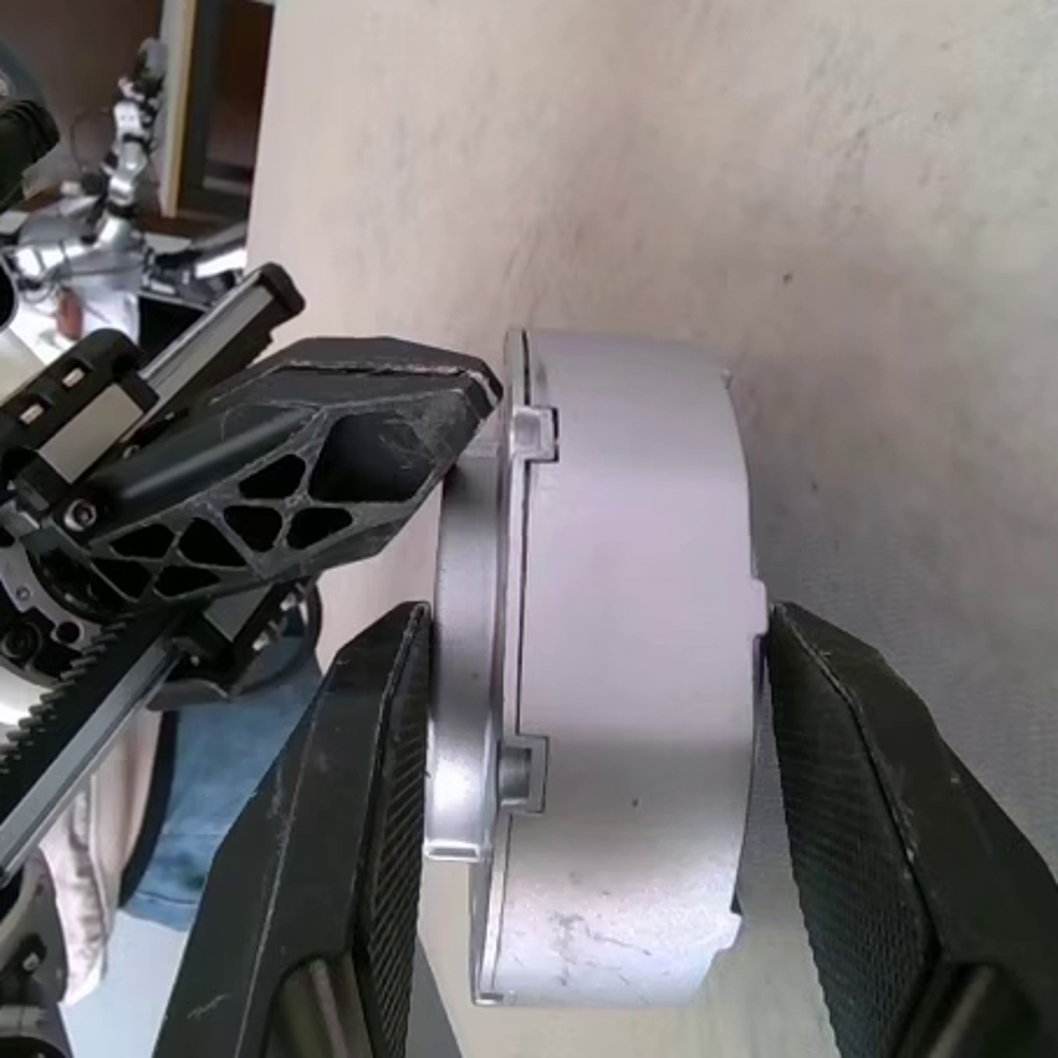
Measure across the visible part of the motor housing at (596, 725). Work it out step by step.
Physical size ≈ 7.3 cm
Endpoints: (584, 1005), (613, 339)
Size in the image = √((613 − 584)² + (1005 − 339)²) = 667 px
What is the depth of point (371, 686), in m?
0.082
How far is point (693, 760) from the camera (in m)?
0.085
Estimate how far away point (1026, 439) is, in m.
0.099
